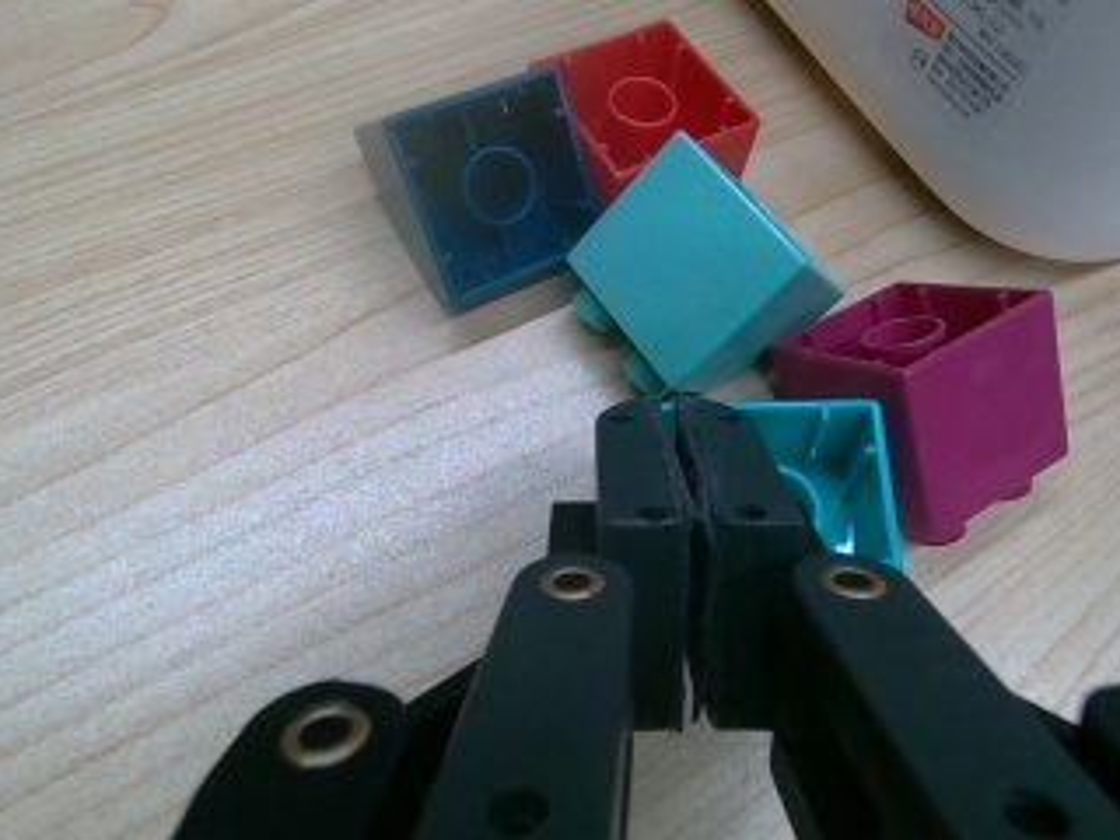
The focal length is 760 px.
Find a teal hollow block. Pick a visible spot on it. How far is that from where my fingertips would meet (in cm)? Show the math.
Where the fingertips would meet: at (656, 471), depth ≈ 11.4 cm
Teal hollow block: at (701, 278), depth ≈ 12.0 cm
Ahead = object depth - fingertip depth = 12.0 - 11.4 = 0.6 cm
Right of the fingertips ≈ 0.8 cm
Down from the fingertips ≈ -3.0 cm
Distance = √(ahead² + right² + down²) = √(0.6² + 0.8² + (-3.0)²) = 3.2 cm
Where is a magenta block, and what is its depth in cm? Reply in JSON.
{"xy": [943, 351], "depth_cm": 10.9}
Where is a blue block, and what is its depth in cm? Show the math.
Location: (481, 176)
Edges: (454, 94), (517, 283)
Apparent size = √((517 - 454)² + (283 - 94)²) = 199 px
Physical size ≈ 3.2 cm
Depth = focal length × physical size / apparent size = 760 × 3.2 / 199 = 12.2 cm
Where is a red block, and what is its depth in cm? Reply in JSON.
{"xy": [645, 89], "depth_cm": 14.2}
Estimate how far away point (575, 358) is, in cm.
13.8
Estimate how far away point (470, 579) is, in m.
0.119
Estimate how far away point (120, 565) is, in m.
0.115
